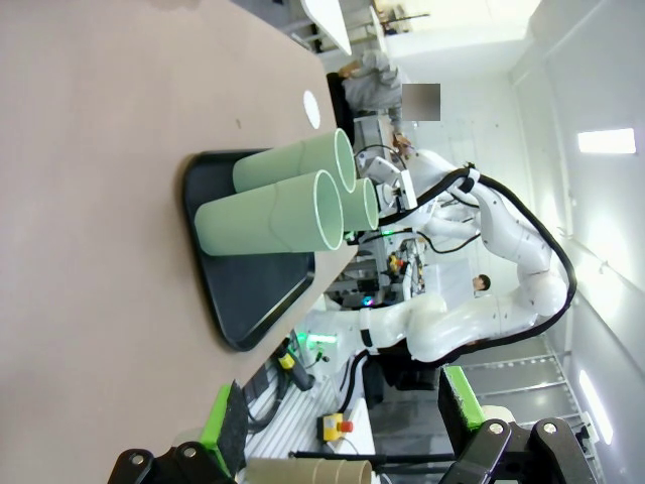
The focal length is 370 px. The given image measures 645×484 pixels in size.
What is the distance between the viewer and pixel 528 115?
420.5 centimetres

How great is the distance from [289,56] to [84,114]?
606 millimetres

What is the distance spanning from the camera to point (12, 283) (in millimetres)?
198

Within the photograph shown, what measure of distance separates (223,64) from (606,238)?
3563 mm

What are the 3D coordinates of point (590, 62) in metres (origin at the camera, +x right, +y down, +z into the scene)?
(2.443, -1.695, 2.387)

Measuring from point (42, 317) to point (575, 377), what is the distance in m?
4.476

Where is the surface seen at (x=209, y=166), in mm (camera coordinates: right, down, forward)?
(-146, -104, 450)

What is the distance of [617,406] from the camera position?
7.672 ft

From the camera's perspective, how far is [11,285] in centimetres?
19.7

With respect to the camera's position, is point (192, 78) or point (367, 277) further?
point (367, 277)

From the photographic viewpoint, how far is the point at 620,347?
2437 millimetres

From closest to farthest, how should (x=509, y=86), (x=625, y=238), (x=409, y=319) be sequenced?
(x=409, y=319)
(x=625, y=238)
(x=509, y=86)

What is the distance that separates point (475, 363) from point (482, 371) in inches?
7.43

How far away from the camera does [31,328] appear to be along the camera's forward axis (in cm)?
20.9

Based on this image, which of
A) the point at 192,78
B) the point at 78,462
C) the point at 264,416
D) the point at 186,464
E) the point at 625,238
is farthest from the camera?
the point at 625,238

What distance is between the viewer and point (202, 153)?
1.382ft

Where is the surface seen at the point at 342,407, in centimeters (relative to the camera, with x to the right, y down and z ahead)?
(6.2, 50.4, 108.2)

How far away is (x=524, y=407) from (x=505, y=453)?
4.110 metres

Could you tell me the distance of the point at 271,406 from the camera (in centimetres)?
78.6

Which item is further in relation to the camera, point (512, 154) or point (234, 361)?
point (512, 154)

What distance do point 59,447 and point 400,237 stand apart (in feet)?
7.613

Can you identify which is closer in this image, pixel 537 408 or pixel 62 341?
pixel 62 341

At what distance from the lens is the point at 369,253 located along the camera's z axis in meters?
2.454
